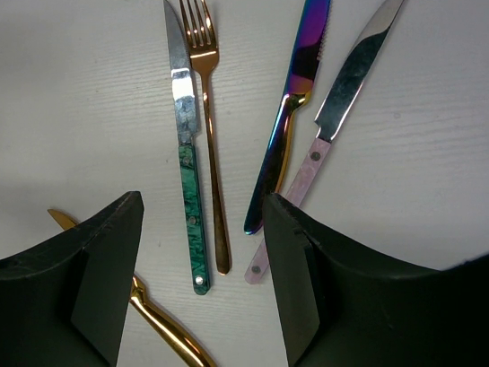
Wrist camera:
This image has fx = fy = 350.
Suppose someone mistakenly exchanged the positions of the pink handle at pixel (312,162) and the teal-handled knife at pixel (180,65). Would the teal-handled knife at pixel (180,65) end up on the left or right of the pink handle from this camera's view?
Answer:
right
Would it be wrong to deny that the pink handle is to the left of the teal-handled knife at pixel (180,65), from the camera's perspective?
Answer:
no
